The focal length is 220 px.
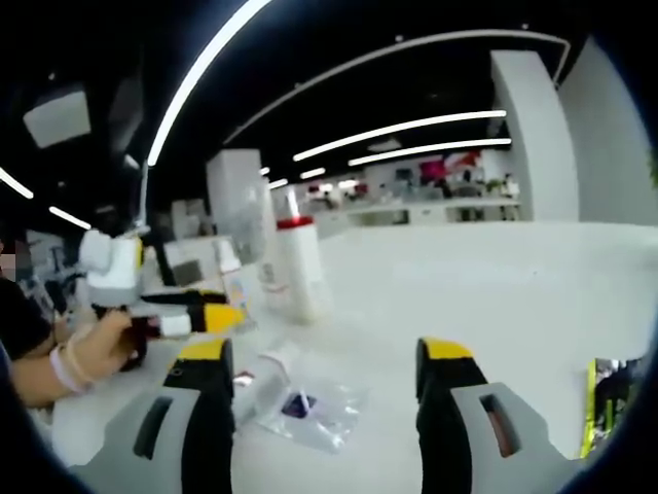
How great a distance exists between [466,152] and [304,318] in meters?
5.17

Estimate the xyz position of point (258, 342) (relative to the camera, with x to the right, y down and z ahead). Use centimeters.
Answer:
(-8.1, 11.5, 23.3)

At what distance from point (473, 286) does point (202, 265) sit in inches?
68.24

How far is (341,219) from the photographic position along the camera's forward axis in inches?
102.51

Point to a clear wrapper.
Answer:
(303,407)

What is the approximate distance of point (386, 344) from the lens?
19.7cm

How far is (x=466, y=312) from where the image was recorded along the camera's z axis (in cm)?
21.2

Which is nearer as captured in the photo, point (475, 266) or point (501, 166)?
point (475, 266)

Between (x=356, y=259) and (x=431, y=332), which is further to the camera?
(x=356, y=259)

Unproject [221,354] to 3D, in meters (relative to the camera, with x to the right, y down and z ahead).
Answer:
(-0.049, 0.050, 0.084)

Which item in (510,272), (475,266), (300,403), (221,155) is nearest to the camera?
(300,403)

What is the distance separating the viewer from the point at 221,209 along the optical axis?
10.720ft

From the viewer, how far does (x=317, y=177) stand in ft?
16.56

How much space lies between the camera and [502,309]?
7.49 inches

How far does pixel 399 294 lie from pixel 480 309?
0.402 feet

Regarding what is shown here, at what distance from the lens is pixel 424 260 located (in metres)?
0.42

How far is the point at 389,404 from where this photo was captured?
0.12 metres

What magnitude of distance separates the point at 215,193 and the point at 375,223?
2.65 metres
